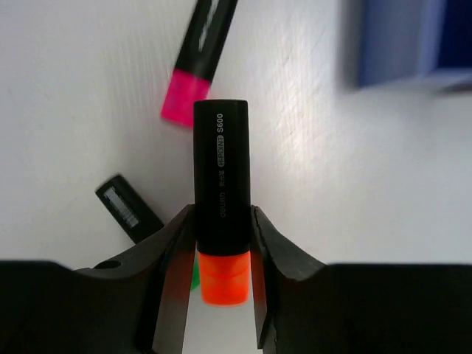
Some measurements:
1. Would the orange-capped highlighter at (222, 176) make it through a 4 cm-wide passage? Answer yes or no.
yes
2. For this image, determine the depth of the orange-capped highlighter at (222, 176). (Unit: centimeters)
I'd estimate 12.6 cm.
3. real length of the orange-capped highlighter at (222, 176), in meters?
close to 0.100 m
